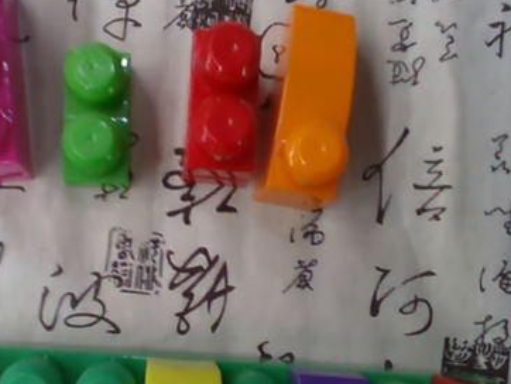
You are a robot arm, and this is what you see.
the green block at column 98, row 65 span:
6.2 centimeters
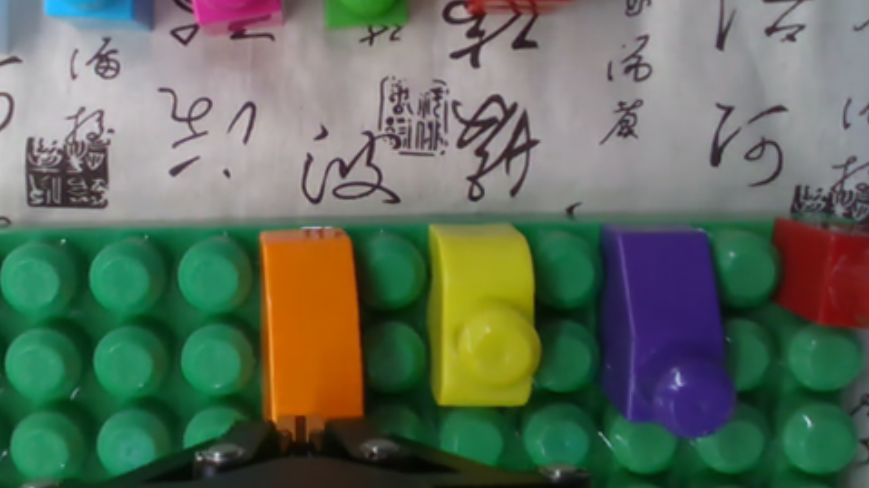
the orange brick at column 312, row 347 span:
6.4 centimeters
